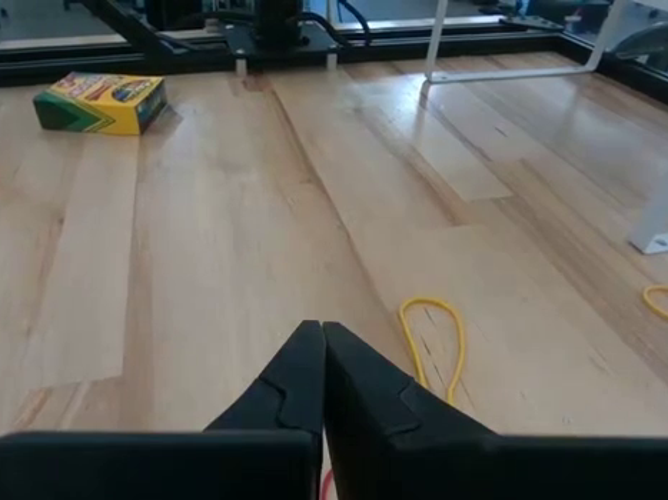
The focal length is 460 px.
[request] Check the length of the box.
A. 7.0 inches B. 4.3 inches
[reply] B
